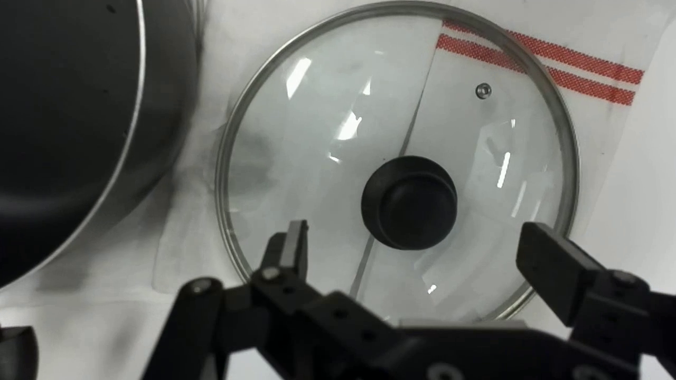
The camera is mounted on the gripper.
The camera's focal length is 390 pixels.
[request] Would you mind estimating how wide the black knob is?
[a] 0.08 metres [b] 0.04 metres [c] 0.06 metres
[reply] c
